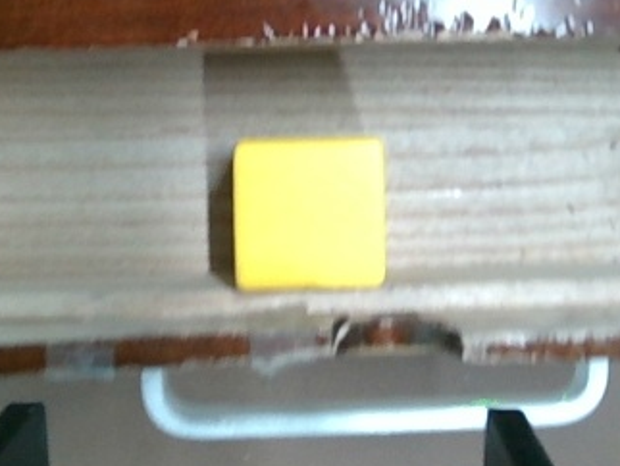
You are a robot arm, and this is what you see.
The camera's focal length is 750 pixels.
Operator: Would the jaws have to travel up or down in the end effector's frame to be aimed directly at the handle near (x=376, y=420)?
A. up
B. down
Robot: B
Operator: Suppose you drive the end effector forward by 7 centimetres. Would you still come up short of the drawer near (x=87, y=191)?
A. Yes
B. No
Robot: A
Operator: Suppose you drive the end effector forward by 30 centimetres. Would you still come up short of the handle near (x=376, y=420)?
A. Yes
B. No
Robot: B
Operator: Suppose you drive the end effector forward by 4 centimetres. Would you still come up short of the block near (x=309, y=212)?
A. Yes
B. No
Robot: A
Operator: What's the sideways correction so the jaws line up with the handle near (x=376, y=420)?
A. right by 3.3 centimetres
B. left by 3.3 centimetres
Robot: A
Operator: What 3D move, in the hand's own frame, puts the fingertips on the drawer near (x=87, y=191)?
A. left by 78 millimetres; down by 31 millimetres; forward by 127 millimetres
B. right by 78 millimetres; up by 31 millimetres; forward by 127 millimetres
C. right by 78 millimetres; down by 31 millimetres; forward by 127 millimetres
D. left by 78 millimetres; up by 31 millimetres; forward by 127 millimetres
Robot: D
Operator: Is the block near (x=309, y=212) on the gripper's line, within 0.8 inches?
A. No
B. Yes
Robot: A
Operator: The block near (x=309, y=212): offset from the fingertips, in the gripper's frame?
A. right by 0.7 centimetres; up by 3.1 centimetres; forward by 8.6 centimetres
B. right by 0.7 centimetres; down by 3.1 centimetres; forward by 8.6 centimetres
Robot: A
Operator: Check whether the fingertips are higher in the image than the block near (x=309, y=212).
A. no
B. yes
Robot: A
